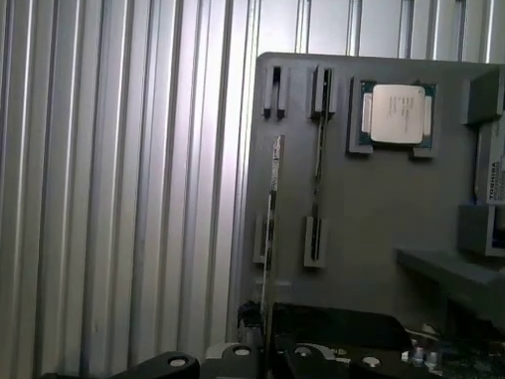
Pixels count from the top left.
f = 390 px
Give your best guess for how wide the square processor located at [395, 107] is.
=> about 4.3 centimeters
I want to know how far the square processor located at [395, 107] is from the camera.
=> about 27.8 centimeters
